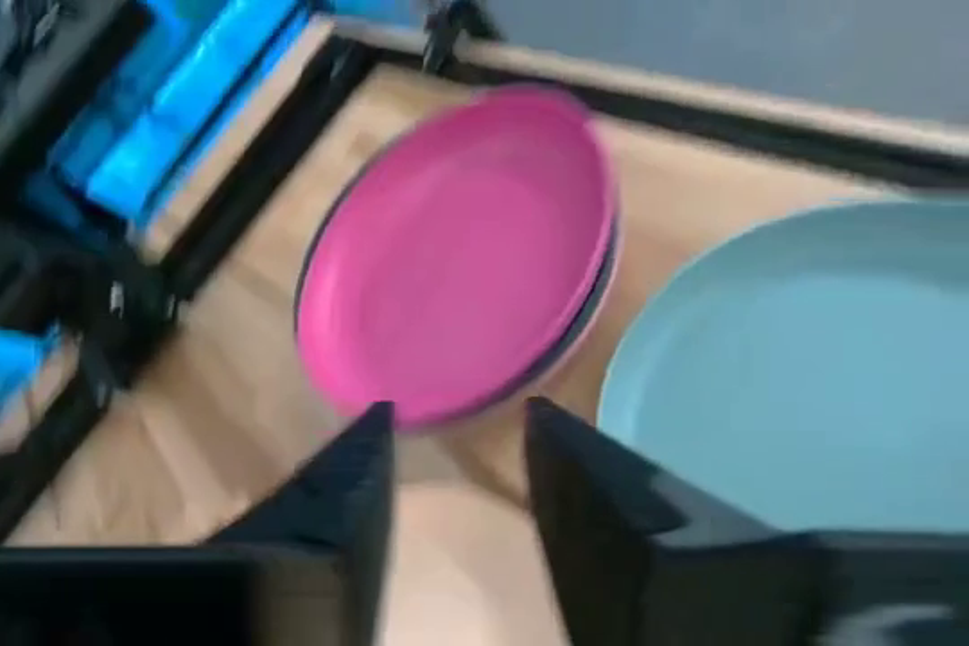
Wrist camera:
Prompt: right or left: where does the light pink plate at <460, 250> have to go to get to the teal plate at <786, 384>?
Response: Right

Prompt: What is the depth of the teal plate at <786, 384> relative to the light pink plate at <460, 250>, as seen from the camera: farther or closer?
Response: Closer

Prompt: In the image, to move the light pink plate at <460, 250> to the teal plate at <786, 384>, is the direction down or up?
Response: Down

